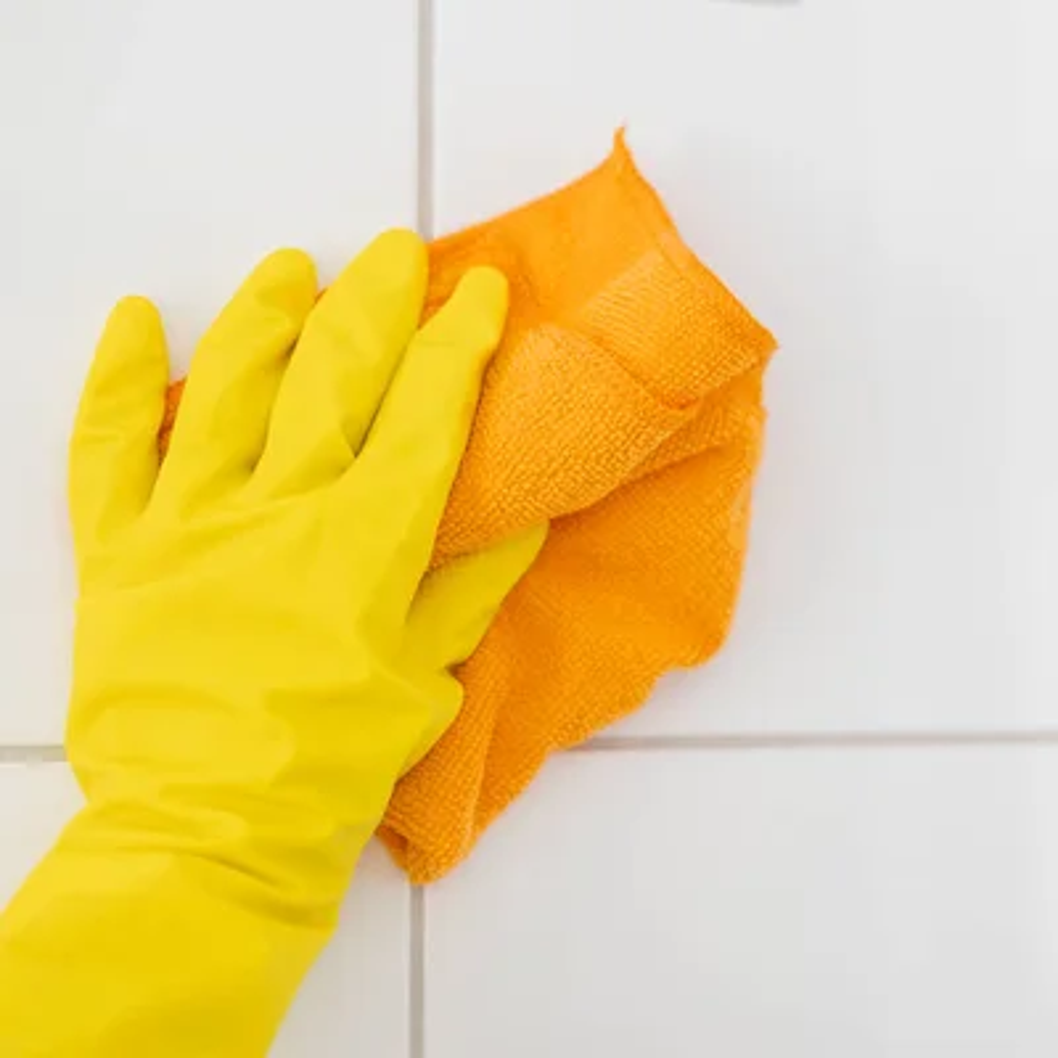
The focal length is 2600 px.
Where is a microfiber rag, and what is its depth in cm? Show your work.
Pixel: (601, 477)
Endpoints: (443, 874), (633, 160)
Size in pixels = sqrt((633 - 443)^2 + (874 - 160)^2) = 739 px
Actual size ≈ 21.5 cm
Distance = focal length * actual size / size in pixels = 2600 * 21.5 / 739 = 75.6 cm
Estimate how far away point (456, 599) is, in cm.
74.7
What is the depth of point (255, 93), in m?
0.774
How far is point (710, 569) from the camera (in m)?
0.764
